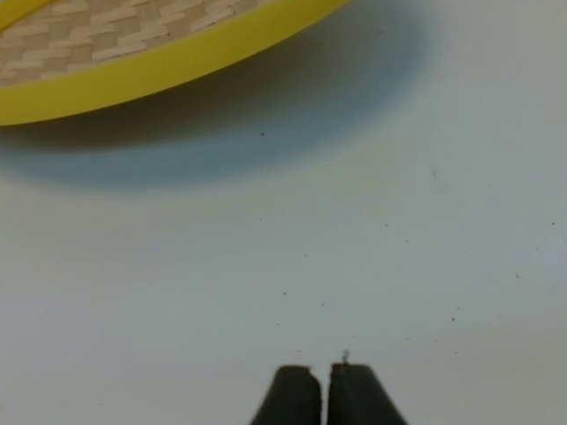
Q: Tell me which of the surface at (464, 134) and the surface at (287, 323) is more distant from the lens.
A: the surface at (464, 134)
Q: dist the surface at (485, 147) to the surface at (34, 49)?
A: 25.4 cm
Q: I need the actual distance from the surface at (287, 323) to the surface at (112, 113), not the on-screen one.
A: 17.8 cm
